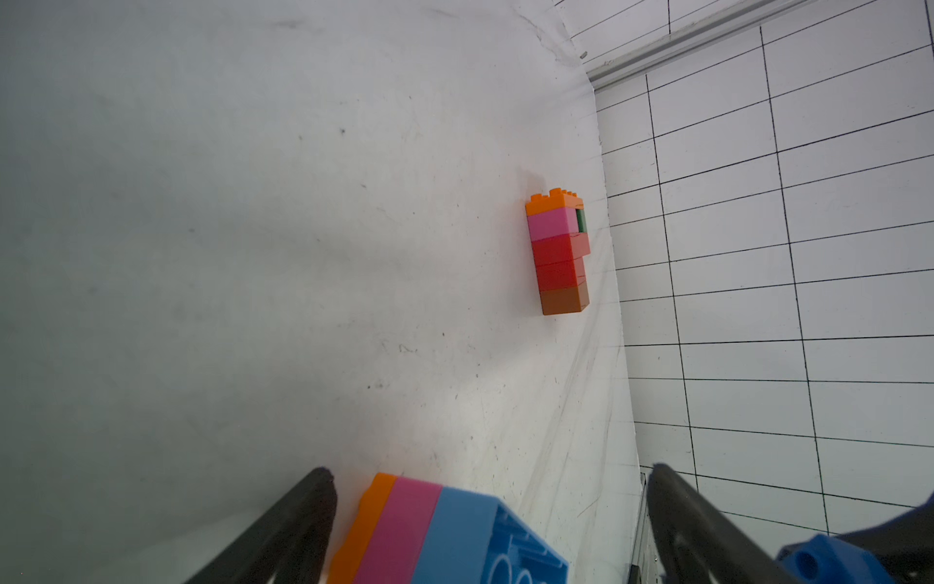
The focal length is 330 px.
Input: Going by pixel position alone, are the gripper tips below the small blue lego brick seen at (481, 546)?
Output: no
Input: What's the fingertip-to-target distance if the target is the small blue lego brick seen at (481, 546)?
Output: about 15 mm
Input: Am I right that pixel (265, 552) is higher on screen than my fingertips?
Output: no
